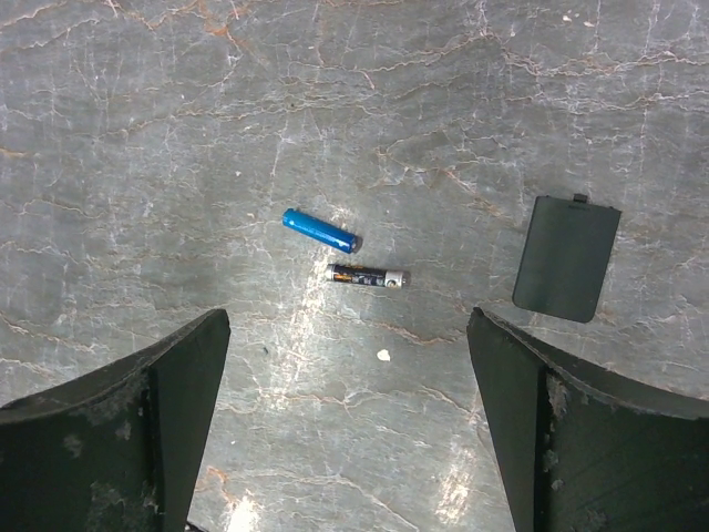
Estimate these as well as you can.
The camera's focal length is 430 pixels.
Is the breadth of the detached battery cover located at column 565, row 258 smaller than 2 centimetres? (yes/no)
no
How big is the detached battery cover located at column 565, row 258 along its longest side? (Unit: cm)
close to 5.9 centimetres
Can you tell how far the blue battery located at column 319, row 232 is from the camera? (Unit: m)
Roughly 0.235 metres from the viewpoint.
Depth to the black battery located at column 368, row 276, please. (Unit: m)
It's 0.228 metres away.
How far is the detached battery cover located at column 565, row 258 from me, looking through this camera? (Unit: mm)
About 208 millimetres from the camera.
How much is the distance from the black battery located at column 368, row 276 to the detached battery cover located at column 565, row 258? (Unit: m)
Looks like 0.097 metres.
